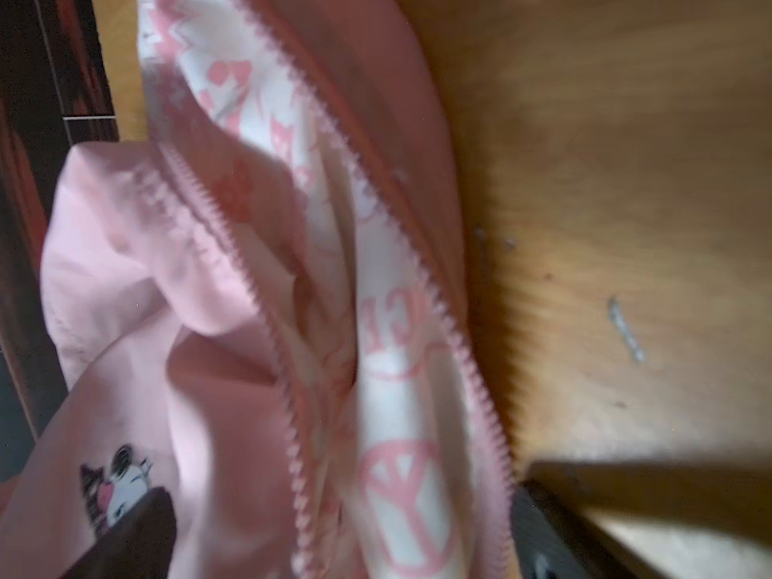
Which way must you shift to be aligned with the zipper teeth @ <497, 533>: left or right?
right
